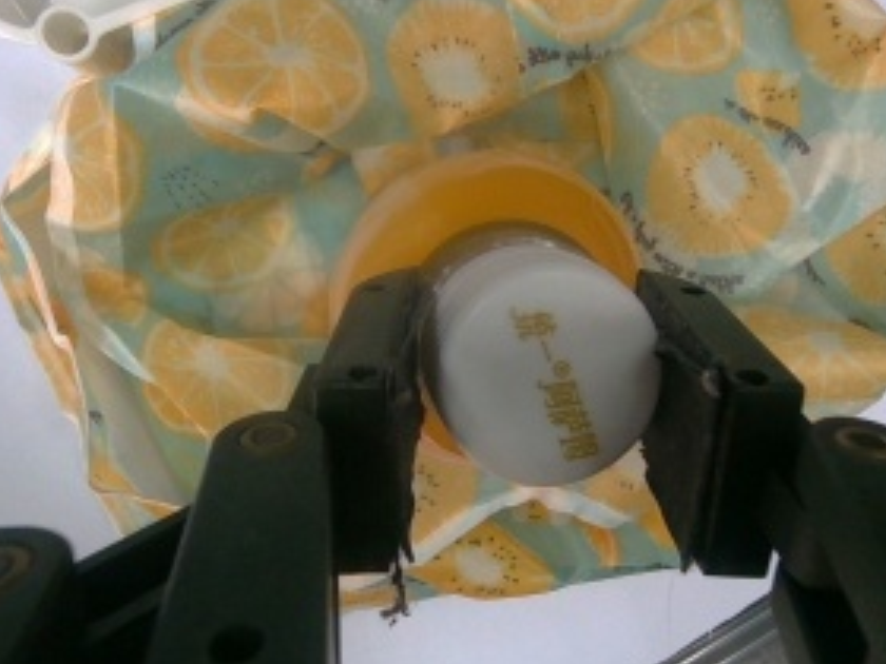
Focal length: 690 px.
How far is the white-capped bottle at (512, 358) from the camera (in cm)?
9.3
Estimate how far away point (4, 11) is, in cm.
20.8
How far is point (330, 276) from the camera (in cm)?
25.6
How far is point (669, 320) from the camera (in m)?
0.096
